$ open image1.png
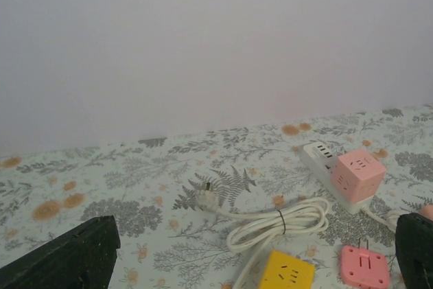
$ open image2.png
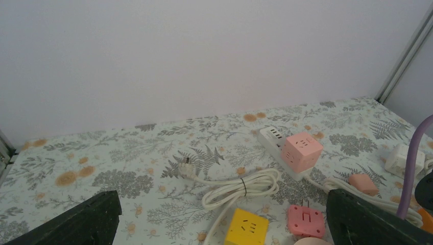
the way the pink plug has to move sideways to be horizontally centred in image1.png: left.
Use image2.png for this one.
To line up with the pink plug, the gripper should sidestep right.
